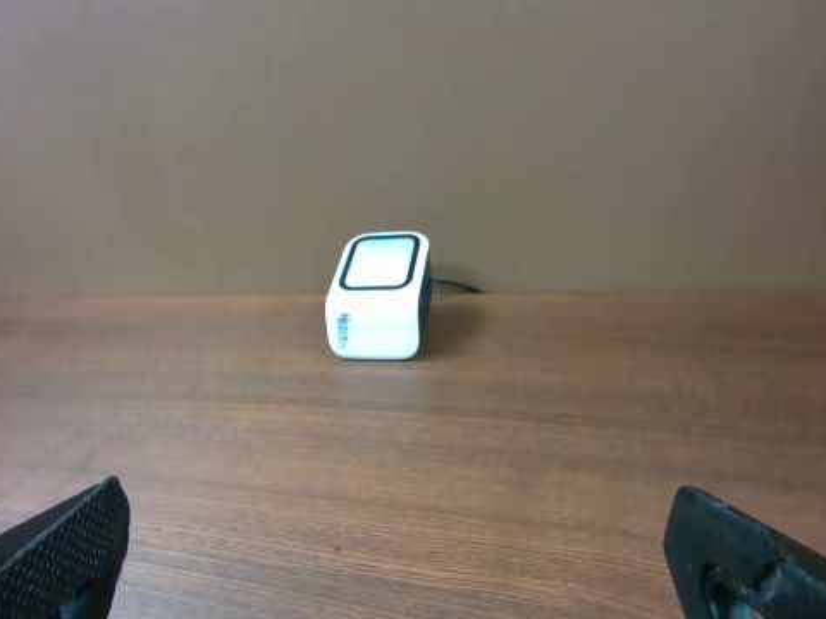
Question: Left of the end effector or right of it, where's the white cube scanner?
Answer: Left

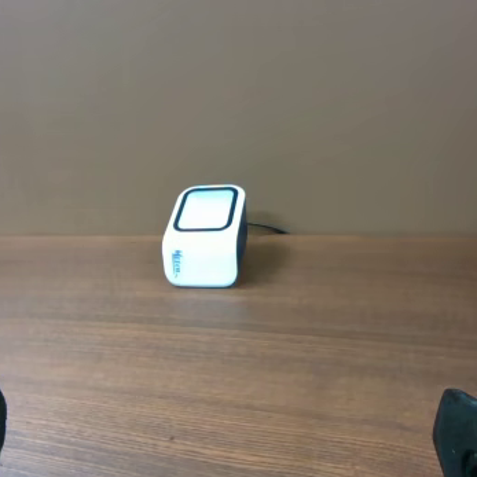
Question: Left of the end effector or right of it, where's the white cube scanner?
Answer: Left

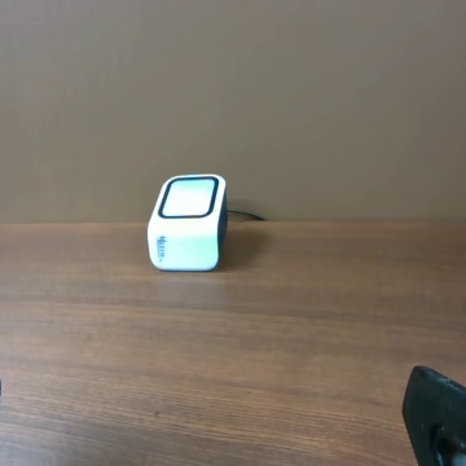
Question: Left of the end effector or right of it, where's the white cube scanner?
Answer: Left

